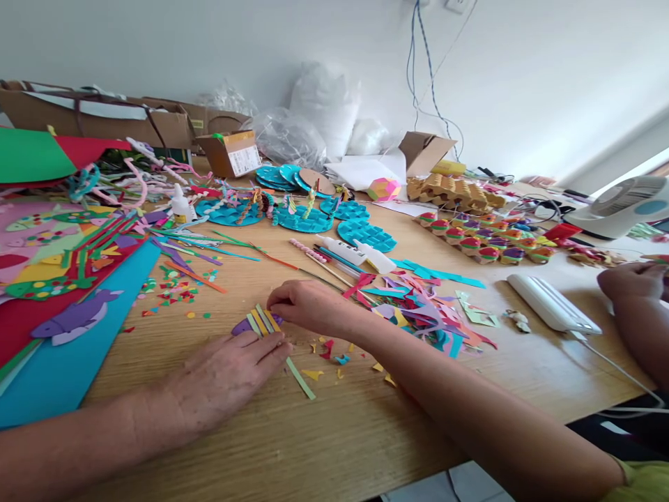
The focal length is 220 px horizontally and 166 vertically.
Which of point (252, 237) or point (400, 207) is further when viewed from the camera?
point (400, 207)

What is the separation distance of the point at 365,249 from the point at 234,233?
0.260 m

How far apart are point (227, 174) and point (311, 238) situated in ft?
1.265

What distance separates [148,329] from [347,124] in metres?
1.019

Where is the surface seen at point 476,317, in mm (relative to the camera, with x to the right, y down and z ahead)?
(226, 143, 410)

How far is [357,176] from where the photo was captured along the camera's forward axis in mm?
768

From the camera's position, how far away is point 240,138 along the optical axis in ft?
1.766

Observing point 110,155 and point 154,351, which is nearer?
point 154,351

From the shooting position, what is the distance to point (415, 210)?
30.25 inches

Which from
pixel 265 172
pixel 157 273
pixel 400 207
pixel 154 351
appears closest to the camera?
pixel 154 351

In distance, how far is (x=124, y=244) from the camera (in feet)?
0.933

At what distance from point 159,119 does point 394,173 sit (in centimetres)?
75.1

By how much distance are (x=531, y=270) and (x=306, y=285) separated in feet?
2.125

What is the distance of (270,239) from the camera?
0.414 meters

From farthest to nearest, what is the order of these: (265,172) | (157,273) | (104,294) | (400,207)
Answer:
(400,207), (265,172), (157,273), (104,294)

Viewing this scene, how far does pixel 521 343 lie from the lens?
39.5 centimetres

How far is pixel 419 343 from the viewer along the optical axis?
0.686 feet

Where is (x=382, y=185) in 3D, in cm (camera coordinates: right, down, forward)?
(13.7, -26.0, 69.6)

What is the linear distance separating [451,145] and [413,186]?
1.607ft

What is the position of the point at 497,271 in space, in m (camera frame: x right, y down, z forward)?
(0.358, 0.060, 0.575)

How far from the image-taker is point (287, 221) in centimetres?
47.8

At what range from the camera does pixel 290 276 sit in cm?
35.0
